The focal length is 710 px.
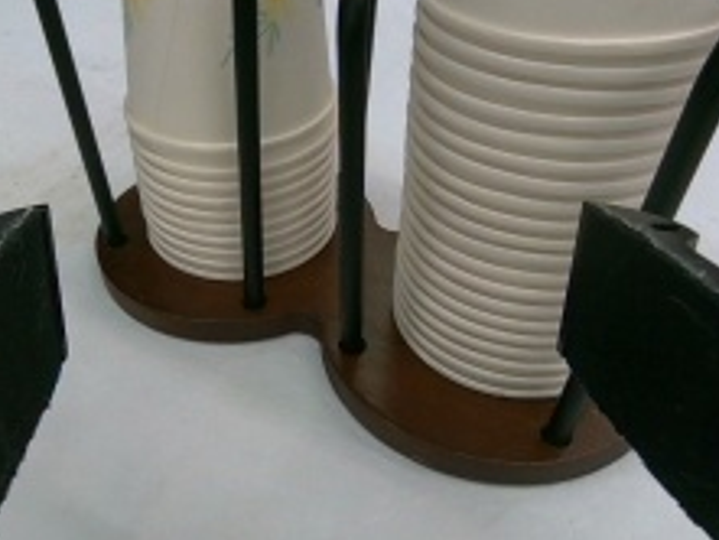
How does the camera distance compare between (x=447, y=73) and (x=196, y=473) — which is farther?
(x=196, y=473)

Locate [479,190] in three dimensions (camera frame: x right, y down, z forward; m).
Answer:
(0.028, -0.019, 0.176)

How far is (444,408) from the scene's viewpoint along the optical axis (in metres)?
0.21

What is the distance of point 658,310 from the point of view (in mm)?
96

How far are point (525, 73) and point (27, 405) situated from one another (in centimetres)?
11.8

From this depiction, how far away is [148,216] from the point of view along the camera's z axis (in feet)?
0.81

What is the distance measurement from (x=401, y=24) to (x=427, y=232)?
0.29 m

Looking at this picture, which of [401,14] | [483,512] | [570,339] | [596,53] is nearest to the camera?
[570,339]

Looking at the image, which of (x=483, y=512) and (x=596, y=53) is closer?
(x=596, y=53)

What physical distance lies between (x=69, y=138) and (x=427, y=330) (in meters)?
0.22

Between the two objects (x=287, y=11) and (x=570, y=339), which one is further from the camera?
(x=287, y=11)

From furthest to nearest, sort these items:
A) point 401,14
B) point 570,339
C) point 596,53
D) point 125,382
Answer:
point 401,14 → point 125,382 → point 596,53 → point 570,339

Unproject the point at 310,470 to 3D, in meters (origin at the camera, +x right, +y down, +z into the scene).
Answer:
(-0.014, 0.057, 0.200)

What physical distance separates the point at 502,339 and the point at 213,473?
0.292 feet

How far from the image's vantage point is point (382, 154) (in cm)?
33.2

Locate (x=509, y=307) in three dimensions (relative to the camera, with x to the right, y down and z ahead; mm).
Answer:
(38, 10, 192)

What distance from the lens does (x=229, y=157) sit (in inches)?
8.48

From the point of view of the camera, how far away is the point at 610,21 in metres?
0.15

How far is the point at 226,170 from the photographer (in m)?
0.22

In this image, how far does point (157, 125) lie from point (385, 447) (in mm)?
119

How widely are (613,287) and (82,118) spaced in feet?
0.59

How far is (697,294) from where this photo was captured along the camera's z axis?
89 millimetres

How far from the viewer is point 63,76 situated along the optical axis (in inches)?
8.37
